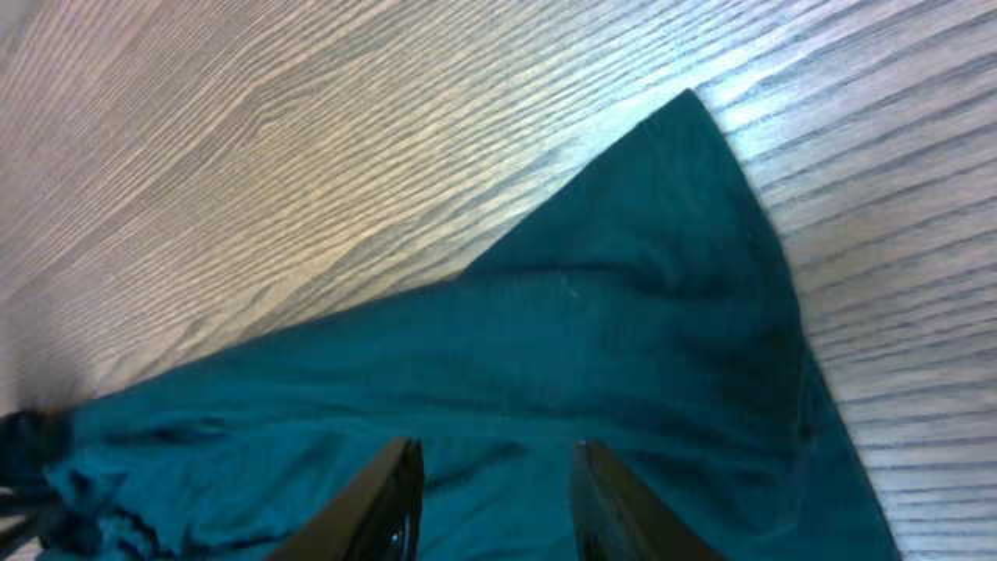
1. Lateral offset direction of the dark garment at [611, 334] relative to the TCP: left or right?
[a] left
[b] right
b
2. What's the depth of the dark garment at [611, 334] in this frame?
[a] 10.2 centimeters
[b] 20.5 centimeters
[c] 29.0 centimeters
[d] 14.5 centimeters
b
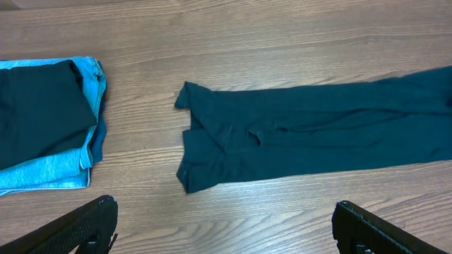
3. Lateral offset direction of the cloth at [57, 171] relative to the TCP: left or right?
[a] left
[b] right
a
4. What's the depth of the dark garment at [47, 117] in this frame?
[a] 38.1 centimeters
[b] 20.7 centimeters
a
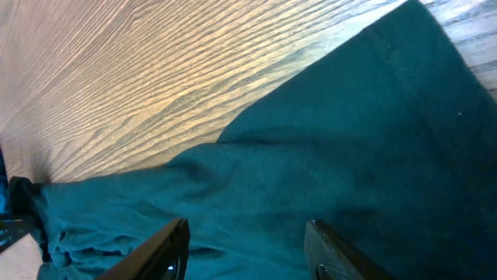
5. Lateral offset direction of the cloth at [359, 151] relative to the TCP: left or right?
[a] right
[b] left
a
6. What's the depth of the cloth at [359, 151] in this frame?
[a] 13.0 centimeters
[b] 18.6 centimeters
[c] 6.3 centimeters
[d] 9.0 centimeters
a
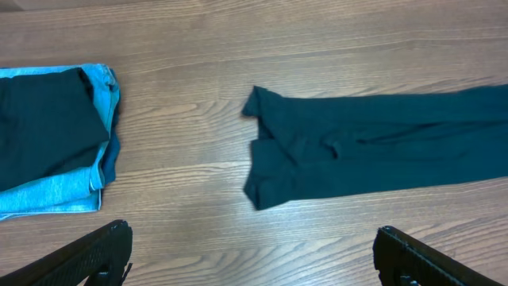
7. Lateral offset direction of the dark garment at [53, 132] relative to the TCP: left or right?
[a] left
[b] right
a
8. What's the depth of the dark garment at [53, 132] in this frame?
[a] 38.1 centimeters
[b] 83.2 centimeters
a
